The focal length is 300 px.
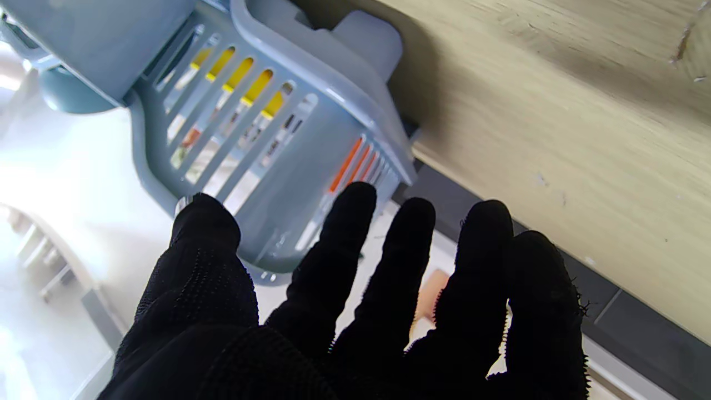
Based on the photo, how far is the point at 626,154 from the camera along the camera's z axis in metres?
0.17

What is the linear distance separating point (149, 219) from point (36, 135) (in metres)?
0.46

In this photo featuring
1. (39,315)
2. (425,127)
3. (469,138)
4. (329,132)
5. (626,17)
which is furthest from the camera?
(39,315)

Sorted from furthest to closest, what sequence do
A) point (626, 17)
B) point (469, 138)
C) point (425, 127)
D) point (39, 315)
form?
point (39, 315), point (425, 127), point (469, 138), point (626, 17)

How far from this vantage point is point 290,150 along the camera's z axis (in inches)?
7.91

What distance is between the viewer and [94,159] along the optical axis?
83.0cm

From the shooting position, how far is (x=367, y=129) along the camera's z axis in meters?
0.22

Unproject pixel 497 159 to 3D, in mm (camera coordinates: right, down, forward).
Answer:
(156, -48, 312)

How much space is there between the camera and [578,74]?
0.14m

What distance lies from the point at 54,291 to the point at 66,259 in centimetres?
8.9

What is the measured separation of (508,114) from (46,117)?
1.19 metres

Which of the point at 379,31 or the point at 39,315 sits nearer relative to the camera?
the point at 379,31

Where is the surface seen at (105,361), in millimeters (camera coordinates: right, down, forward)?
(-586, 380, 730)

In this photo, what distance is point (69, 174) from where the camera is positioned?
840 millimetres

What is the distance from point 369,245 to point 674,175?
0.49 m

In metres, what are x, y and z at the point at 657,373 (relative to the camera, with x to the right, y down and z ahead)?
(0.459, 0.246, 0.438)

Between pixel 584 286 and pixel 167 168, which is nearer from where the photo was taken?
pixel 167 168

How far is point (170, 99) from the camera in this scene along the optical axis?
0.771 ft

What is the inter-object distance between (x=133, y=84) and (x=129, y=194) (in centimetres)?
70.8

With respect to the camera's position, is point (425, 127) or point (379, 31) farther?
point (425, 127)

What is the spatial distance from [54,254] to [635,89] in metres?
1.19

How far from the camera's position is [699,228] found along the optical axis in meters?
0.19

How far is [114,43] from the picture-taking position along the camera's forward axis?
20.4cm
